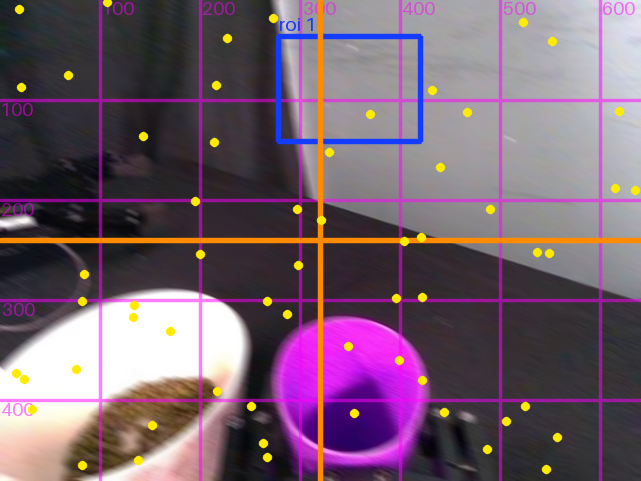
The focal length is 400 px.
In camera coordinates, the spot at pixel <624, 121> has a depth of 20.7 inches.
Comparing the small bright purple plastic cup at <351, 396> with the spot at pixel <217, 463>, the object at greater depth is the spot at pixel <217, 463>.
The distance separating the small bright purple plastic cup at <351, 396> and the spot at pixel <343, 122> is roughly 30.0 inches.
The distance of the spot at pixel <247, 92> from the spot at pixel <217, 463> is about 30.9 inches.
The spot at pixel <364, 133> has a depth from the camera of 32.6 inches.
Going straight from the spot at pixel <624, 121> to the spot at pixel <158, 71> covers 31.4 inches.
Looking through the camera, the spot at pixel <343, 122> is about 33.8 inches away.
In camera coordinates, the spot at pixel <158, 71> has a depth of 31.0 inches.
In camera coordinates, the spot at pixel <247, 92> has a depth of 33.4 inches.
